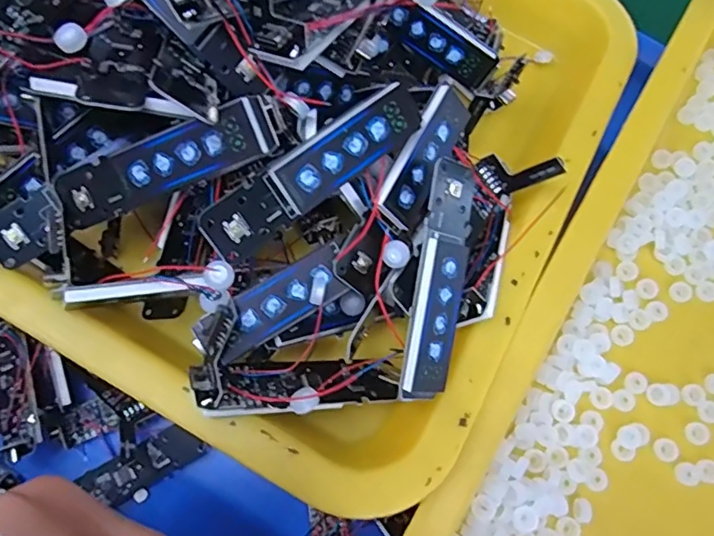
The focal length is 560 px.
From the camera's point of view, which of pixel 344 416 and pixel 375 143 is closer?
pixel 375 143

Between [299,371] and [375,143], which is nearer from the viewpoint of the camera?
[375,143]

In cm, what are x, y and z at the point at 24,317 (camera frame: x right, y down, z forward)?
(-10.8, 1.6, 18.2)

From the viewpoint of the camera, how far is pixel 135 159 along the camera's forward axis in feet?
0.56

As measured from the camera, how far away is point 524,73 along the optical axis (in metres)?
0.28

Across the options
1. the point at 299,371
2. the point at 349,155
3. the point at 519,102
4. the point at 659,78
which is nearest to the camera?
the point at 349,155

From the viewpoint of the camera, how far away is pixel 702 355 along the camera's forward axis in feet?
0.77

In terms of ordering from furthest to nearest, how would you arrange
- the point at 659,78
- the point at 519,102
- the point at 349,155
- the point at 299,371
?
1. the point at 519,102
2. the point at 659,78
3. the point at 299,371
4. the point at 349,155

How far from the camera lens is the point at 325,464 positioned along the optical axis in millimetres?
178

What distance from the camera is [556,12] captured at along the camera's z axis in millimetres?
268

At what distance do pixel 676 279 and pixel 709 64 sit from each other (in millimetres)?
114

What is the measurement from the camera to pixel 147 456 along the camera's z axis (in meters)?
0.26

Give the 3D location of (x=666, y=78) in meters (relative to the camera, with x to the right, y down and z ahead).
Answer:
(0.131, -0.080, 0.235)

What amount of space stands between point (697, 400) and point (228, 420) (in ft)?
0.61

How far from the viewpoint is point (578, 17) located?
0.869ft

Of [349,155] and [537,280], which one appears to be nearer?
[349,155]

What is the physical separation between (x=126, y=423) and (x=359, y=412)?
118 millimetres

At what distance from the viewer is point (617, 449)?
0.22 meters

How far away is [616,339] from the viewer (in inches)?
9.16

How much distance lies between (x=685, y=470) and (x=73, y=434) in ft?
0.86

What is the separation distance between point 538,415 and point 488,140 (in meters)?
0.13

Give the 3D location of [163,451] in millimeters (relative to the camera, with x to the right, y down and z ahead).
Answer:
(-89, 84, 259)

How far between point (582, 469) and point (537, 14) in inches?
8.20
